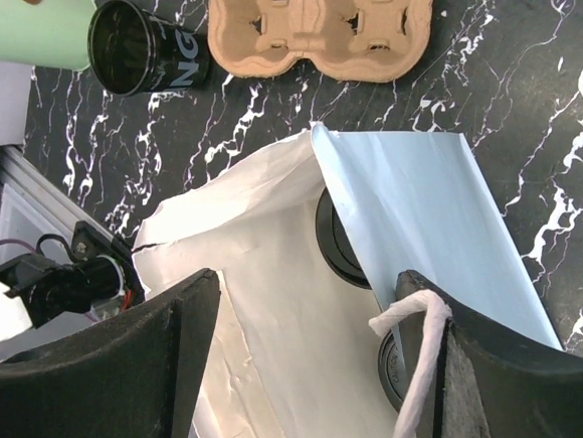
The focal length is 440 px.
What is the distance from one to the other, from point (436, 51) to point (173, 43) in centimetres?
25.3

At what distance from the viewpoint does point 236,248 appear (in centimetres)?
27.2

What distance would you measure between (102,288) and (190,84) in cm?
30.1

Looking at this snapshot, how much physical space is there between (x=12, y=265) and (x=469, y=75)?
55.2cm

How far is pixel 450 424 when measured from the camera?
8.6 cm

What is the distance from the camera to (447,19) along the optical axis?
35.8 cm

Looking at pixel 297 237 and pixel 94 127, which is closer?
pixel 297 237

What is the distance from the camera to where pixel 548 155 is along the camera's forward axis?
13.18 inches

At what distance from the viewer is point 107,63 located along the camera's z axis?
460mm

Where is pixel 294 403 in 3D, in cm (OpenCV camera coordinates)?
(0.2, 11.4, 26.7)

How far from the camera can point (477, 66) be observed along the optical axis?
1.154 feet

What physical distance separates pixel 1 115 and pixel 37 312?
0.368 metres

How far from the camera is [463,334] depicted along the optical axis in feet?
0.277

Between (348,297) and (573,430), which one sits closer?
(573,430)

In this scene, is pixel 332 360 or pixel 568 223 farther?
pixel 568 223

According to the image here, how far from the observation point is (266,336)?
0.270 metres

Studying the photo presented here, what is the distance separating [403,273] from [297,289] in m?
0.174

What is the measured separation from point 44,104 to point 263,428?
2.055 ft

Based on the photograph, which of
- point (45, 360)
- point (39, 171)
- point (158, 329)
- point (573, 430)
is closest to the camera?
point (573, 430)

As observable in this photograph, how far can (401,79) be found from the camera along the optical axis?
0.388 meters

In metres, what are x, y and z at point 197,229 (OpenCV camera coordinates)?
(-0.046, 0.005, 0.222)

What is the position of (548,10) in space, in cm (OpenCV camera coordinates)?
(19.7, -16.0, 31.8)

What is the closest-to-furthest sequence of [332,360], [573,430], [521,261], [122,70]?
[573,430] < [332,360] < [521,261] < [122,70]
